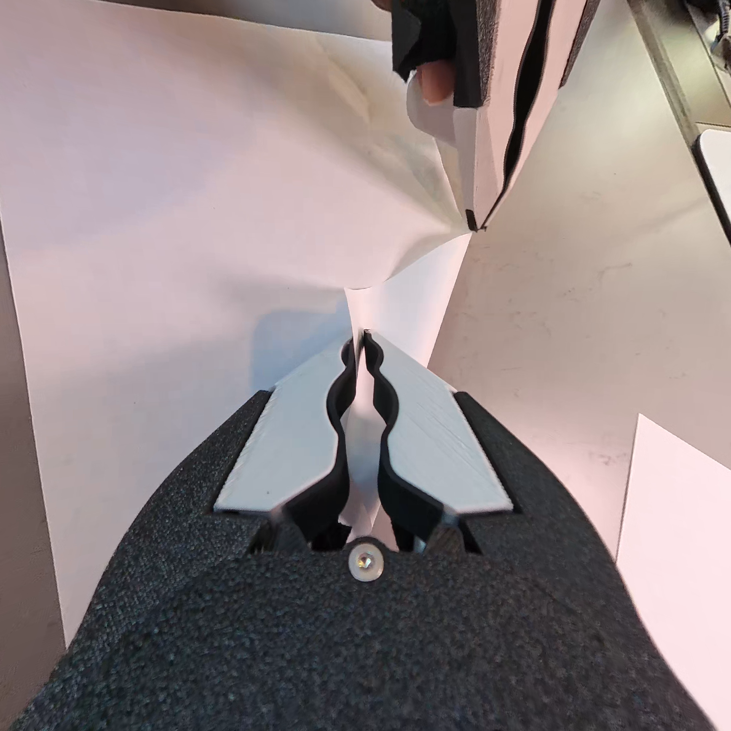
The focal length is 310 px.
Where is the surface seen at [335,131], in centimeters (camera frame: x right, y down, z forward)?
(-1.7, -13.5, 17.7)

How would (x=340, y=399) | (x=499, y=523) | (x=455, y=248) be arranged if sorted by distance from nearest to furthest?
(x=499, y=523) < (x=340, y=399) < (x=455, y=248)

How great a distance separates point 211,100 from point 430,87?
0.111 metres

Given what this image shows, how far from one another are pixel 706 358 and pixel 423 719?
1.073 ft

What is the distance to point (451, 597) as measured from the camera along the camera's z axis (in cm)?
4.7

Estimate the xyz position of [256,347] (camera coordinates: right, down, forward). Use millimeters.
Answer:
(-50, -8, 141)

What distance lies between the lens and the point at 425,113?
0.508ft

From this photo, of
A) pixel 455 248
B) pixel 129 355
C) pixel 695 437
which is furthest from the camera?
pixel 695 437

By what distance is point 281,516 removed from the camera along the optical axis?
6.3cm

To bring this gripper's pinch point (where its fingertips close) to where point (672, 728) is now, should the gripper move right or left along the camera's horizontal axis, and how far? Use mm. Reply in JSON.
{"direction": "right", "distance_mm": 39}

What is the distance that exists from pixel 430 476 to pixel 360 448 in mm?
78

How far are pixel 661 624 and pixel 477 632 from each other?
228 mm

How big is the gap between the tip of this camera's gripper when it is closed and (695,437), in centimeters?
24.8

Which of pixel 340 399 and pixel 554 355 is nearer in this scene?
pixel 340 399

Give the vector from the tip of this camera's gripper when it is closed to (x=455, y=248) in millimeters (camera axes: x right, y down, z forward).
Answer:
(55, -56, 33)

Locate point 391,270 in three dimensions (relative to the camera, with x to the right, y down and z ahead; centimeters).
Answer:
(1.4, -5.3, 17.0)

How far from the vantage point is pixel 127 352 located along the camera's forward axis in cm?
12.5

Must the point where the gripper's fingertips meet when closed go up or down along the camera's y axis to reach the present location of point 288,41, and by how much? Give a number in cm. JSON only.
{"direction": "up", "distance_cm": 17.5}

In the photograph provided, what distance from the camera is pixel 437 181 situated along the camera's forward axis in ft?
0.631

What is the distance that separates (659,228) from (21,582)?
0.429 meters

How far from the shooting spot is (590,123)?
25.2cm

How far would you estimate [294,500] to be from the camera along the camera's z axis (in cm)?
6.5

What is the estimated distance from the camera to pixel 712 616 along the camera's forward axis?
0.186 metres

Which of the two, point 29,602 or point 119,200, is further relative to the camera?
point 119,200

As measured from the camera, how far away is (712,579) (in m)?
0.193

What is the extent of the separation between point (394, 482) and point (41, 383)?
0.137m

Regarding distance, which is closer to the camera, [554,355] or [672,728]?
[672,728]
